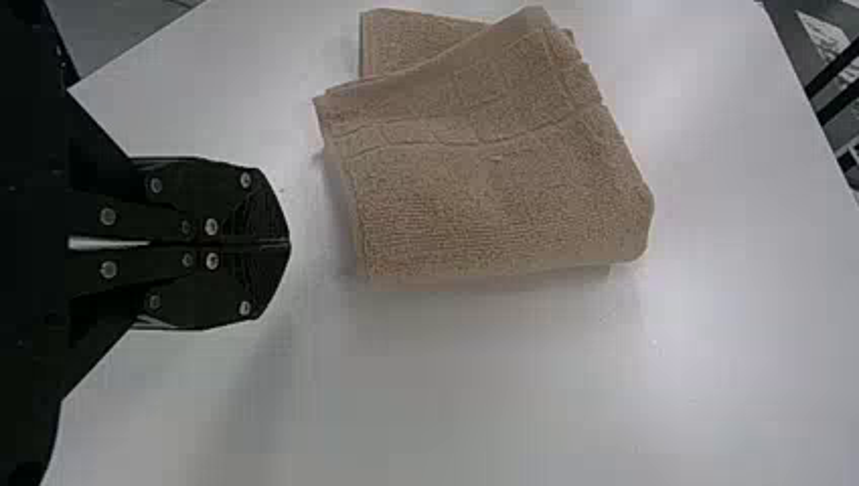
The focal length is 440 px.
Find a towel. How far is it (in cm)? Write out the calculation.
Position in the image: (487, 160)
Edge pixels: (325, 153), (616, 125)
Apparent span = √((616 − 325)² + (153 − 125)²) = 292 px
Real span ≈ 20.6 cm
Depth = focal length × real span ÷ apparent span = 440 × 20.6 ÷ 292 = 31.0 cm
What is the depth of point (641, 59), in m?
0.478
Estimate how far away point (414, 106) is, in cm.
30.8
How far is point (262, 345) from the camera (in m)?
0.206
